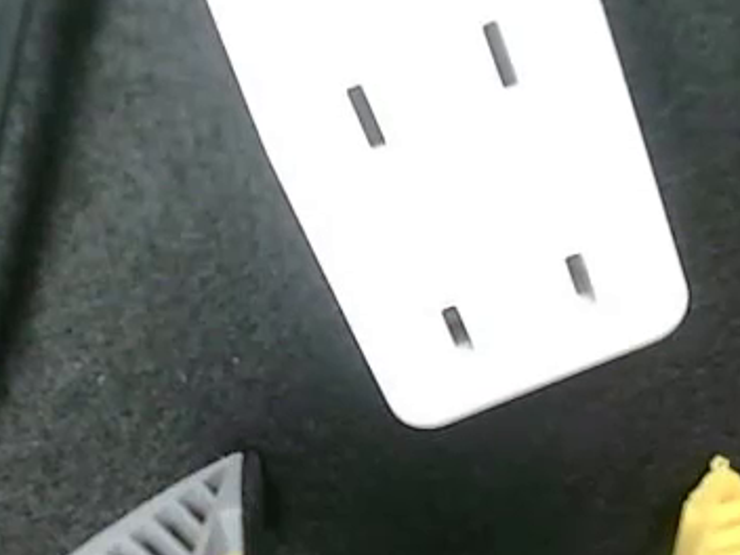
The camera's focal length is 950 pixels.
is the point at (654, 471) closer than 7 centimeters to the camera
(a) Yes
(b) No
b
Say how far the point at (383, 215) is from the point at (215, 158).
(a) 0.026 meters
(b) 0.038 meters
a
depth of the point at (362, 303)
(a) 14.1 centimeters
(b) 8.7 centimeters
b
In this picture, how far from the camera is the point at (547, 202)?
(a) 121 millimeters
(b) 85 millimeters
b
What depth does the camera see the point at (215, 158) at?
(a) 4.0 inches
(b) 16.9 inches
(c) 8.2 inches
a
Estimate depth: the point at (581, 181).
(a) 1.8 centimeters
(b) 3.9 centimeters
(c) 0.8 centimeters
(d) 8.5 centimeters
d
